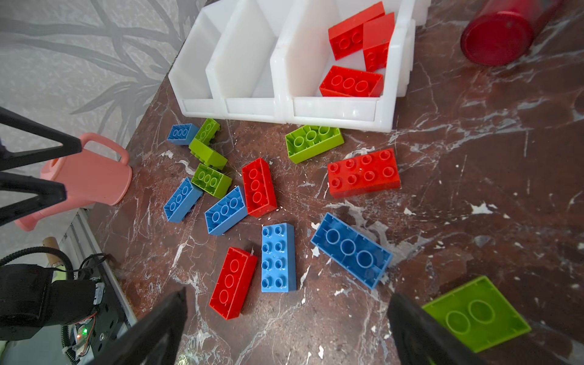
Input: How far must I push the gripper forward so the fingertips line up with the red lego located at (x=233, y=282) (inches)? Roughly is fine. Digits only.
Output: 4
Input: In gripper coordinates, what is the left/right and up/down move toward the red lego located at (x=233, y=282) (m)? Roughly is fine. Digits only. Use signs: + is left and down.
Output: [0.05, 0.11]
